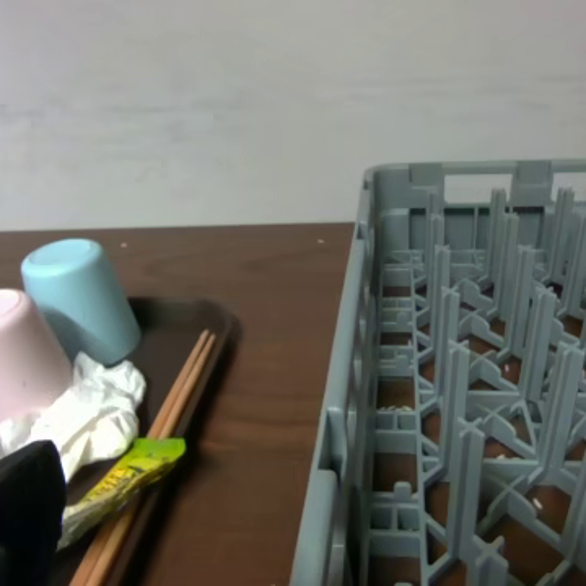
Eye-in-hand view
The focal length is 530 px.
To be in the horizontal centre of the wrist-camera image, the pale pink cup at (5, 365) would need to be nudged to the right.
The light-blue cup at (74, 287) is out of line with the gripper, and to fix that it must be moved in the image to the right.
